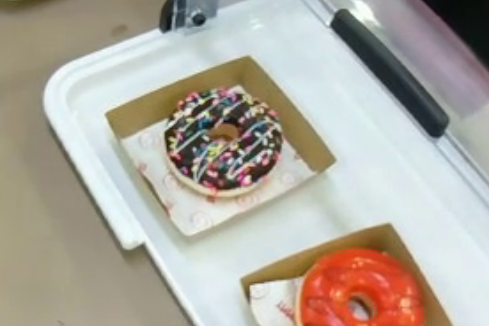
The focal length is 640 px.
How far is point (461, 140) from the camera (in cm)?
32.8
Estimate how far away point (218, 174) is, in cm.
48.6
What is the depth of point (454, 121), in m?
0.337
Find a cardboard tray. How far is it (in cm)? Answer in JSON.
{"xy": [151, 107], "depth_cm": 52.2}
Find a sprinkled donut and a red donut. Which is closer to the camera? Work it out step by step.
Sprinkled donut: pixel (222, 133), depth: about 50.0 cm
Red donut: pixel (360, 316), depth: about 44.4 cm
Depths: 44.4 < 50.0
Closer: red donut
